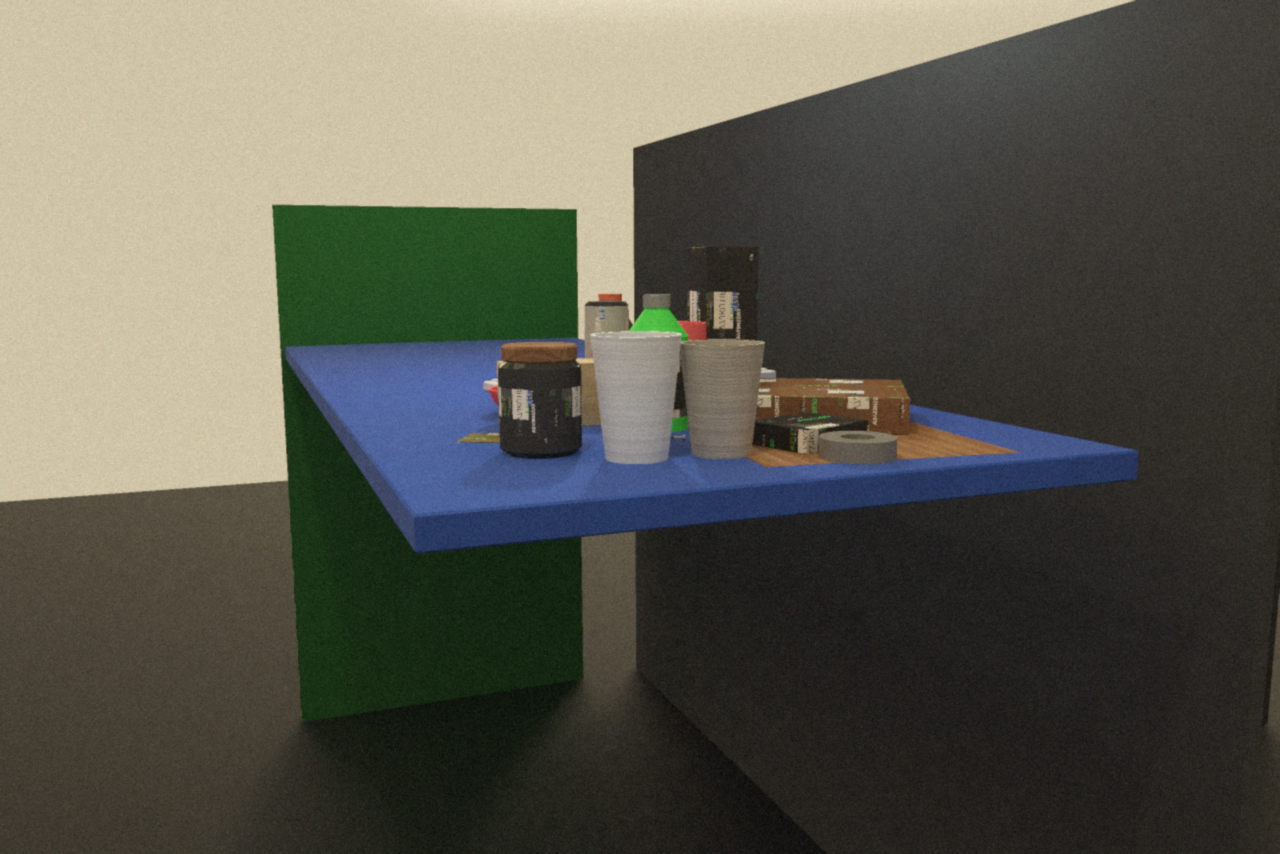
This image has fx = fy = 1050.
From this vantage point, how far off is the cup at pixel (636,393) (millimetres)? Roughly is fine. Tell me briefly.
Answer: Maybe 926mm.
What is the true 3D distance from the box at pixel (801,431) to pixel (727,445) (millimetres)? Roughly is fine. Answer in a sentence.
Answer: It comes to 76mm.
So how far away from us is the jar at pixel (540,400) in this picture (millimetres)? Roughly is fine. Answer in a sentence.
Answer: It's roughly 957mm from the lens.
